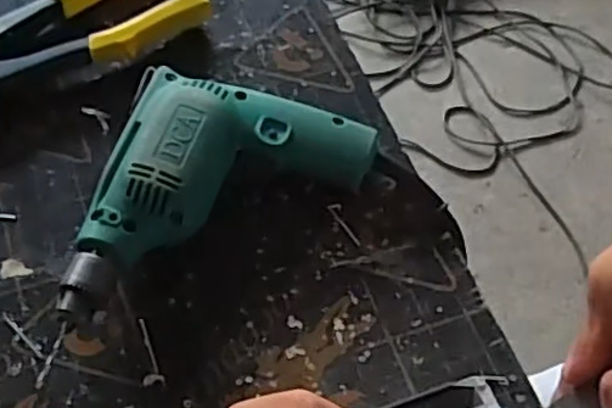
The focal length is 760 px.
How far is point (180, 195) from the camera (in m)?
0.44
